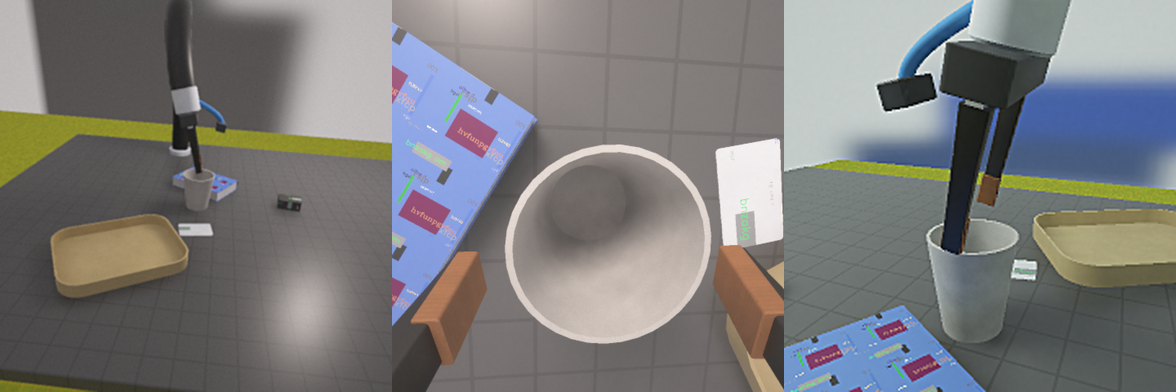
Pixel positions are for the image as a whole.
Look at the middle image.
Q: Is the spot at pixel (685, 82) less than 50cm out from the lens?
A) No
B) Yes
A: B
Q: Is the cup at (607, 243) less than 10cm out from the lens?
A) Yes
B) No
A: B
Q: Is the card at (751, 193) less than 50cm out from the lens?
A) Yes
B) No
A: A
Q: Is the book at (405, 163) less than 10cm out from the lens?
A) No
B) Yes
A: A
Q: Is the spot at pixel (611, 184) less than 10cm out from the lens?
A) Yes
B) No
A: B
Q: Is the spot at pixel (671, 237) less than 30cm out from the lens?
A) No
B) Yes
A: B
